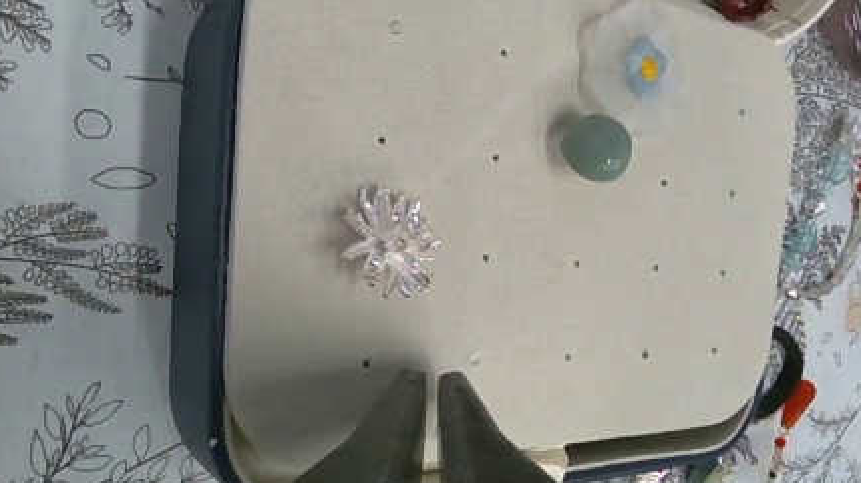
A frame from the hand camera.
Operator: Cutting the print down the middle and keeping only the left piece, would you still have most of the grey-blue bead near [597, 146]?
Robot: no
Operator: With col = 1 - int(2 * x / width), which index would the grey-blue bead near [597, 146] get, column 0 or column 1?
Robot: column 0
